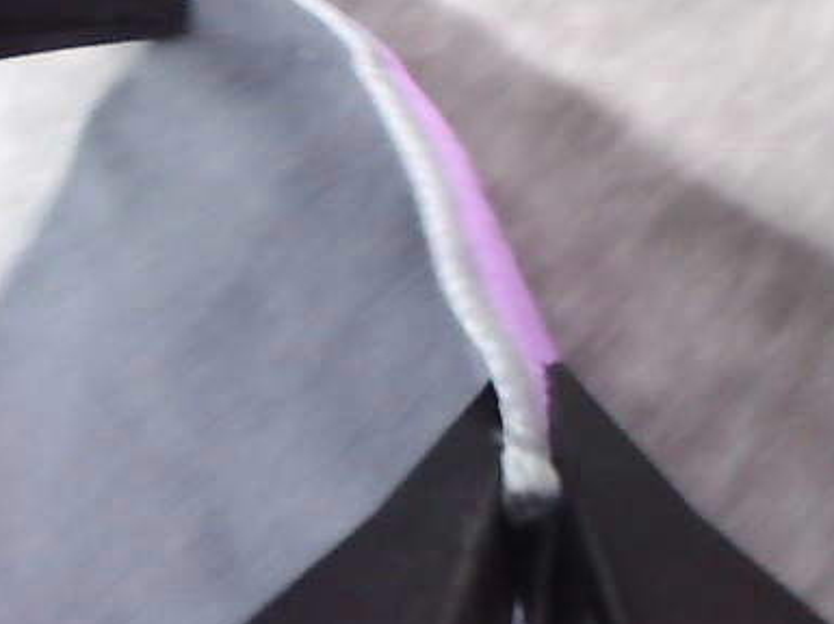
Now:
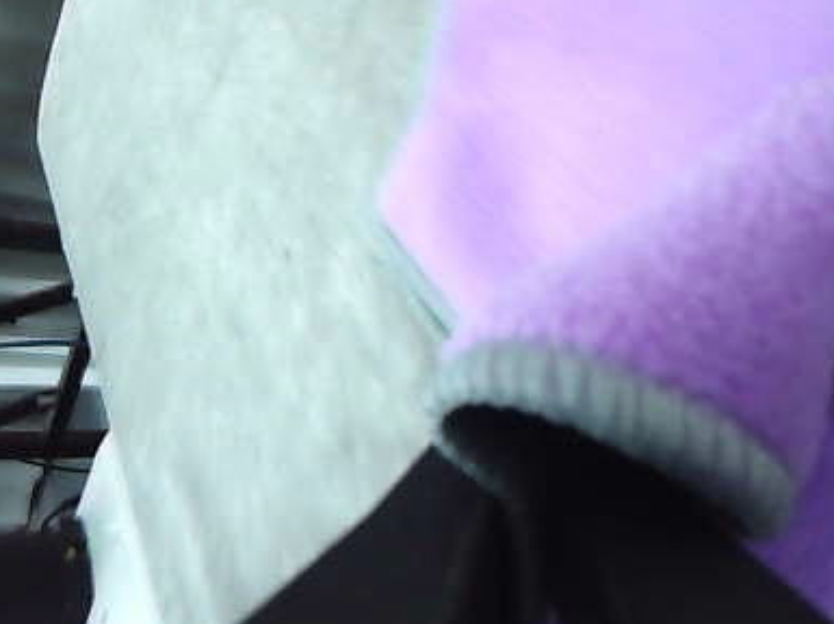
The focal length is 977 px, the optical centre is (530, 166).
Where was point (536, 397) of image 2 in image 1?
moved
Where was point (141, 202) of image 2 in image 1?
out of view
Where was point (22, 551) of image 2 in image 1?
out of view
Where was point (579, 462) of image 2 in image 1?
on the gripper
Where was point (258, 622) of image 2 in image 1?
on the gripper
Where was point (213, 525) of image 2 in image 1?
out of view
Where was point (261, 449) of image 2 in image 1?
out of view
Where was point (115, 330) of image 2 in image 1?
out of view
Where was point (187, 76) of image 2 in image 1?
out of view
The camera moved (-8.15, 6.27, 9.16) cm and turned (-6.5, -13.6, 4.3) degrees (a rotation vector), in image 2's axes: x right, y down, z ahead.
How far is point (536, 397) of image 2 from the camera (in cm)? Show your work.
Same point in image 1: it moved, so can't triangulate
Depth ≈ 8.2 cm
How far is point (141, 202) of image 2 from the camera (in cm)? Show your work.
Same point in image 1: out of view, so can't triangulate
Depth ≈ 46.8 cm
